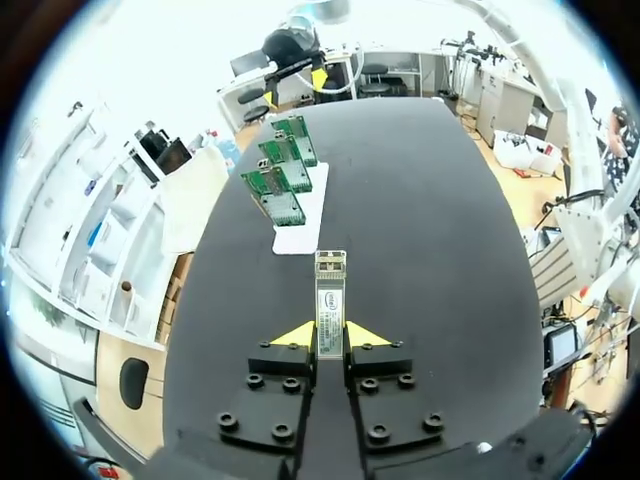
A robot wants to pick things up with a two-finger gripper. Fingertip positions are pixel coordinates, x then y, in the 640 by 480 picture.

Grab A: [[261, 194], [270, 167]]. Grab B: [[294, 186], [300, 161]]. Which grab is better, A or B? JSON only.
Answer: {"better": "A", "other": "misses"}

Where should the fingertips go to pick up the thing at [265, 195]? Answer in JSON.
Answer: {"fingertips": [[240, 184], [290, 174]]}

